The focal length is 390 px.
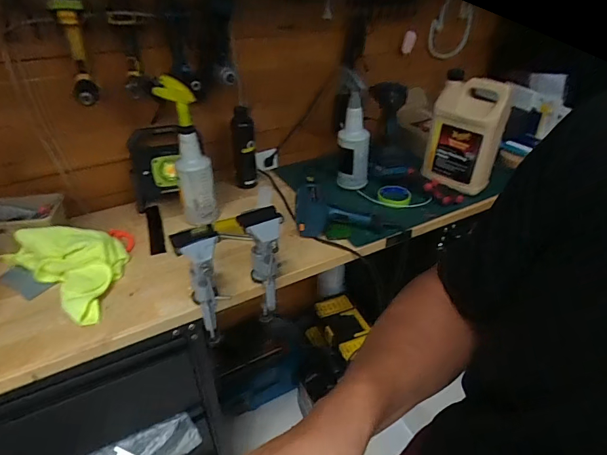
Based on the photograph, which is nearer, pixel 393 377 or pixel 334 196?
pixel 393 377

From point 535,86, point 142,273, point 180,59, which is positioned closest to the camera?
point 142,273

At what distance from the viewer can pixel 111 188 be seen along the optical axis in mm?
1015

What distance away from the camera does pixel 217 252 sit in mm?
871

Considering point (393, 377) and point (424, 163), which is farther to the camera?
point (424, 163)

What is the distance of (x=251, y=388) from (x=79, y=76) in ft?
3.44

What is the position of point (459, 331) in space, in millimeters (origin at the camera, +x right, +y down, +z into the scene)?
(145, 97, 368)

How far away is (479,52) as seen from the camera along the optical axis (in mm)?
1401

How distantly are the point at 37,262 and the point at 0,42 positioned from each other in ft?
1.47

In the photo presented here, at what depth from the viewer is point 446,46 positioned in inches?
51.18

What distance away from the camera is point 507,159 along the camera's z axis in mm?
1155

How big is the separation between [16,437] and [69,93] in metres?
0.71

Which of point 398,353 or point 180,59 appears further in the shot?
point 180,59

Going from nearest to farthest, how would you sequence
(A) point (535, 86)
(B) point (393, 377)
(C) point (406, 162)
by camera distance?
(B) point (393, 377), (C) point (406, 162), (A) point (535, 86)

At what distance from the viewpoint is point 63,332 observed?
68.9cm

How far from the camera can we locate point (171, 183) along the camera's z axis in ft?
3.26

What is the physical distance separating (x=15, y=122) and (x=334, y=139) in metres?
0.84

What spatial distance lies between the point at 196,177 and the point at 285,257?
27.6 cm

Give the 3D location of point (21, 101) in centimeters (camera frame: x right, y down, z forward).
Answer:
(-62.0, -27.7, 86.8)

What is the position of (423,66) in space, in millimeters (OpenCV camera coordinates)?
(390, -525, 1288)

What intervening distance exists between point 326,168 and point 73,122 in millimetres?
651

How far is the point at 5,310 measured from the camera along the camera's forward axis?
0.74 m

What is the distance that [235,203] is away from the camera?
1.04m
